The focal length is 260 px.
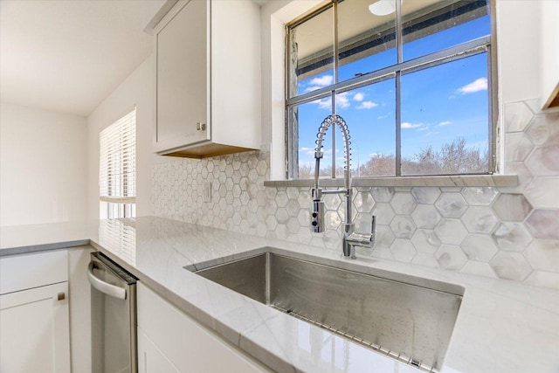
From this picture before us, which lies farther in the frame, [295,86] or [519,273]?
[295,86]

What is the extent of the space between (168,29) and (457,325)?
1.82 metres

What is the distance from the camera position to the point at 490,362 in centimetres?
38

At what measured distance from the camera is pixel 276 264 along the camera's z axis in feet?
3.65

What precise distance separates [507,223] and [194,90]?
133 cm

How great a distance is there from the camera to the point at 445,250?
801 mm

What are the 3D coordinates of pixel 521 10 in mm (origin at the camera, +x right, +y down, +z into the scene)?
(658, -479, 705)

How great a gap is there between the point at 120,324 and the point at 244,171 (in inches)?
34.4

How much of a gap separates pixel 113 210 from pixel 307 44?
3430 millimetres

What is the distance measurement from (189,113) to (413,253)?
119 centimetres

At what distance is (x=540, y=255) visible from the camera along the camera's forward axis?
2.17 feet

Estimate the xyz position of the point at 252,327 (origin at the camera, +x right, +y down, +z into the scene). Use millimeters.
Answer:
(-50, 262, 483)

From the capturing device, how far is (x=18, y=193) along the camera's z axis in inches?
150

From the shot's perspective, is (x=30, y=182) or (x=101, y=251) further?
(x=30, y=182)

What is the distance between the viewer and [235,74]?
129cm

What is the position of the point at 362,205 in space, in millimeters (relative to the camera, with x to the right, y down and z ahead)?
(316, 73, 985)

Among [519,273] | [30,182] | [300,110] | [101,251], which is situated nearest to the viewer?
[519,273]

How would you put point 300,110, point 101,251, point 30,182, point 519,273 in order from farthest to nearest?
point 30,182 → point 300,110 → point 101,251 → point 519,273

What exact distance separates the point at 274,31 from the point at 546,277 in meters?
1.47

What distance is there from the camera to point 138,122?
259 cm

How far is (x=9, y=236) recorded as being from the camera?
136 centimetres

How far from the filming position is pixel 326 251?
1.05m

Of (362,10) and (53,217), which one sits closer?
(362,10)
